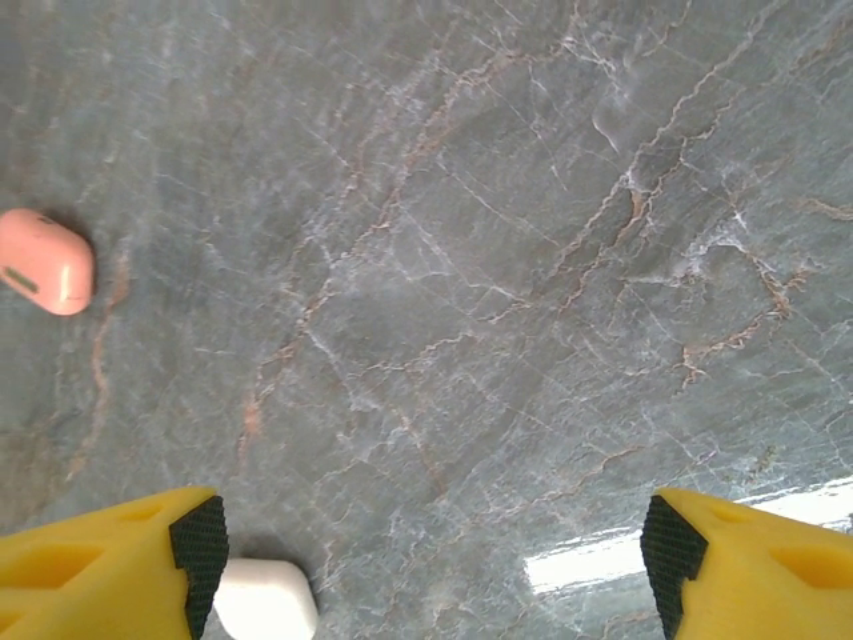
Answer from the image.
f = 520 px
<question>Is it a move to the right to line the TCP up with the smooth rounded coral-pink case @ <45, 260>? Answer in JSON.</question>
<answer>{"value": false}</answer>
